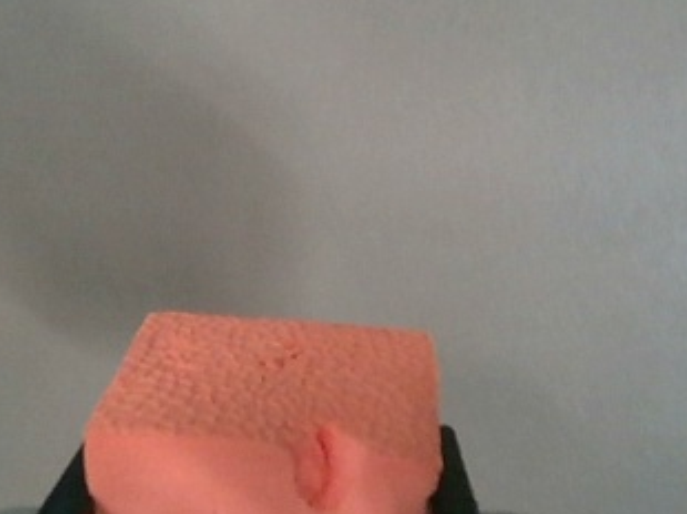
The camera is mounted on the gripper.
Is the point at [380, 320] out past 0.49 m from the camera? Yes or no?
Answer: no
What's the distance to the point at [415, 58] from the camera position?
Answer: 0.242 m
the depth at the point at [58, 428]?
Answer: 0.281 m
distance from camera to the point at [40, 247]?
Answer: 0.262 m
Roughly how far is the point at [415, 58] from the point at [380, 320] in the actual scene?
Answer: 0.080 m
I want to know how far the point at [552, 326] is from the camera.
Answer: 0.266 m
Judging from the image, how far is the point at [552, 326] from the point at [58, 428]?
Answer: 0.160 m
